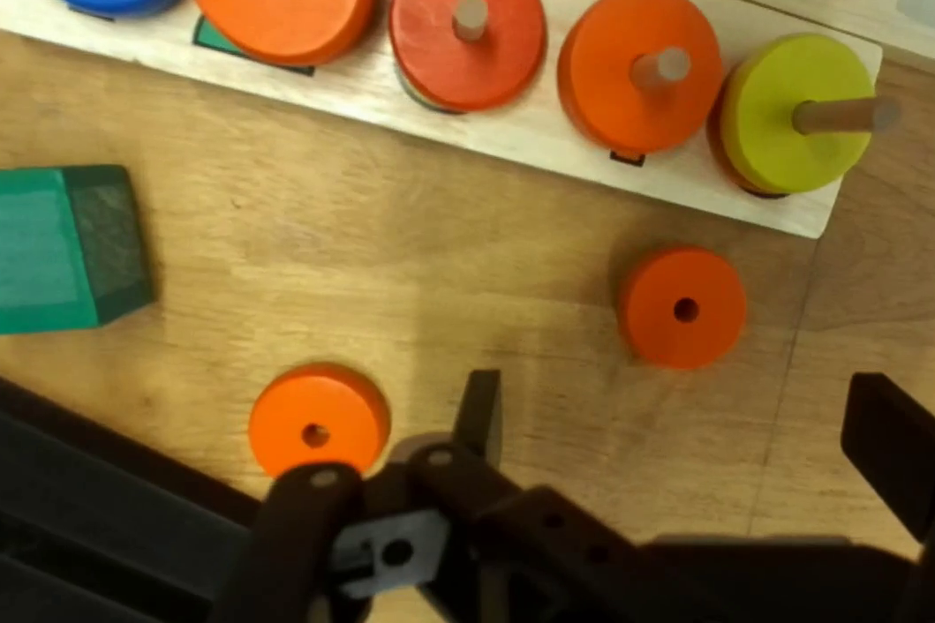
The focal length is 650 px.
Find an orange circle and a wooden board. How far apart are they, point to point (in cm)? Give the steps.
Orange circle: at (684, 288), depth ≈ 18.4 cm
Wooden board: at (534, 140), depth ≈ 16.8 cm
Gap in the image plane ≈ 5.7 cm
Depth gap = 18.4 − 16.8 = 1.6 cm
Distance = √(gap in the image plane² + depth gap²) = √(5.7² + 1.6²) = 5.9 cm
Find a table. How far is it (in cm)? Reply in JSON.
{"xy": [446, 252], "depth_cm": 18.5}
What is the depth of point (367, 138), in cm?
17.6
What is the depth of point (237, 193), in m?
0.175
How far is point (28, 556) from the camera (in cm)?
18.1
